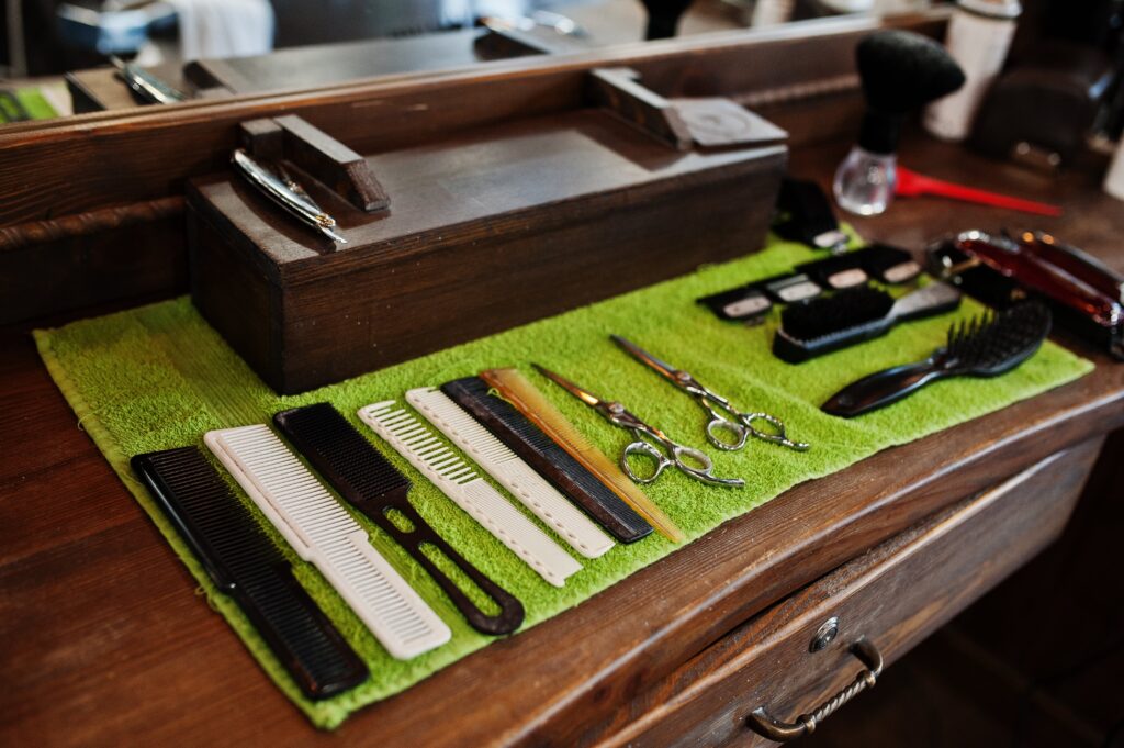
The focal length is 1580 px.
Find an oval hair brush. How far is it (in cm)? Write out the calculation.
Position in the image: (953, 360)
Edges: (825, 412), (1047, 320)
Size in pixels = √((1047 - 825)² + (412 - 320)²) = 240 px
Actual size ≈ 16.8 cm
Depth = focal length × actual size / size in pixels = 1580 × 16.8 / 240 = 110.6 cm
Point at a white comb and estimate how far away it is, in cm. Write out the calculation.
Position in the image: (327, 539)
Edges: (226, 428), (428, 649)
Size in pixels = √((428 - 226)² + (649 - 428)²) = 299 px
Actual size ≈ 16.4 cm
Depth = focal length × actual size / size in pixels = 1580 × 16.4 / 299 = 86.7 cm
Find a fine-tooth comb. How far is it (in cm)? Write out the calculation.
Position in the image: (250, 570)
Edges: (156, 454), (345, 690)
Size in pixels = √((345 - 156)² + (690 - 454)²) = 302 px
Actual size ≈ 16.1 cm
Depth = focal length × actual size / size in pixels = 1580 × 16.1 / 302 = 84.2 cm
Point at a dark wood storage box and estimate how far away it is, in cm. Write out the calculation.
Position in the image: (467, 242)
Edges: (197, 300), (782, 175)
Size in pixels = √((782 - 197)² + (300 - 175)²) = 598 px
Actual size ≈ 39.5 cm
Depth = focal length × actual size / size in pixels = 1580 × 39.5 / 598 = 104.4 cm
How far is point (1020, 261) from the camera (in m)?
1.208
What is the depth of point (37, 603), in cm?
82.0
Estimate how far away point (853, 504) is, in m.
0.952
